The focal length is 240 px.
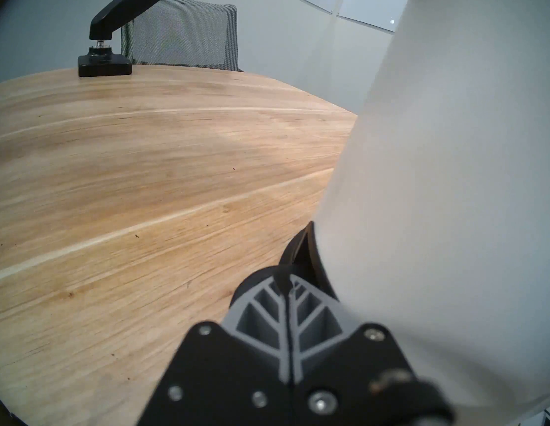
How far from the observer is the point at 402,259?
6.5 centimetres

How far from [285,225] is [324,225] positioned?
0.283ft

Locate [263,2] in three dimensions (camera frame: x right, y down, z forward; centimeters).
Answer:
(-9.8, -153.6, 156.6)

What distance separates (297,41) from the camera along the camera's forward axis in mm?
1880

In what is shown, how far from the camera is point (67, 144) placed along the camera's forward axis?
7.91 inches

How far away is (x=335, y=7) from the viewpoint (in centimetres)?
178.5

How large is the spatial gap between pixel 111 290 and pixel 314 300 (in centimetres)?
10.2

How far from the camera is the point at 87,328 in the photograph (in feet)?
0.32

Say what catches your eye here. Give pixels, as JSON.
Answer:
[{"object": "black foot pedal", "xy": [297, 254]}, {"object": "white trash can", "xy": [472, 181]}]

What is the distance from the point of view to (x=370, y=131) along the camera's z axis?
84 millimetres

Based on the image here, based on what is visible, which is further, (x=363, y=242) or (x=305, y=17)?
(x=305, y=17)

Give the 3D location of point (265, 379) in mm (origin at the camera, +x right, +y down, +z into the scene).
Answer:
(-3, 41, 55)

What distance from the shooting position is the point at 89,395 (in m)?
0.08

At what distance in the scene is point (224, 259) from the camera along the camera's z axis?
0.491ft

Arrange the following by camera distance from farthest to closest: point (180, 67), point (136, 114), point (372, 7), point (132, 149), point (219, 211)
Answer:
point (372, 7), point (180, 67), point (136, 114), point (132, 149), point (219, 211)

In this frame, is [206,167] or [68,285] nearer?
[68,285]

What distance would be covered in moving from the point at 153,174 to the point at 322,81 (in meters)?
2.31

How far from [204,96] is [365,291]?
0.42 m
